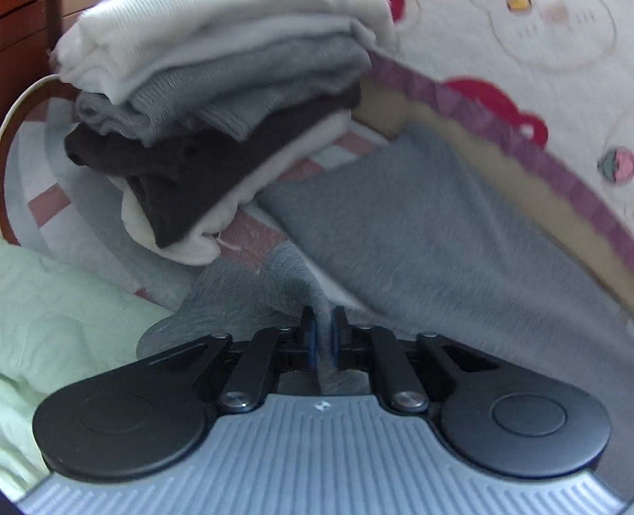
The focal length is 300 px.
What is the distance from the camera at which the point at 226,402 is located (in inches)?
2.35

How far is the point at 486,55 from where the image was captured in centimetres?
31.4

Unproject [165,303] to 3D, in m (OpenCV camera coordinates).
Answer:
(-0.135, 0.041, 0.233)

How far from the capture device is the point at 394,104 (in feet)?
1.452

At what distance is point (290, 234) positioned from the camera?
313 mm

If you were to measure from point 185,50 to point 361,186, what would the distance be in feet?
0.917

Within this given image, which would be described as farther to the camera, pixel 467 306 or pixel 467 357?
pixel 467 306

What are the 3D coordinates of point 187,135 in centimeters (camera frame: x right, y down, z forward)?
(-9.9, -9.2, 19.4)

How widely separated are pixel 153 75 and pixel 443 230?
36.1 centimetres

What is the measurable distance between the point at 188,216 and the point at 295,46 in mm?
176

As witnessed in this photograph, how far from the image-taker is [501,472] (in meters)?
0.035

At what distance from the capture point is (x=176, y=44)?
0.141 meters

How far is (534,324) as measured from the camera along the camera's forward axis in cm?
27.8

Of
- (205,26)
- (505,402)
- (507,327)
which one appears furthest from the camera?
(507,327)

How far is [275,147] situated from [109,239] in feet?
0.673

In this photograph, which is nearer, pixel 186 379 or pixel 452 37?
pixel 186 379

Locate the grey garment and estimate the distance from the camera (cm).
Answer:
[436,246], 34.2 cm

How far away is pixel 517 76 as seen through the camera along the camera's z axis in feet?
0.998
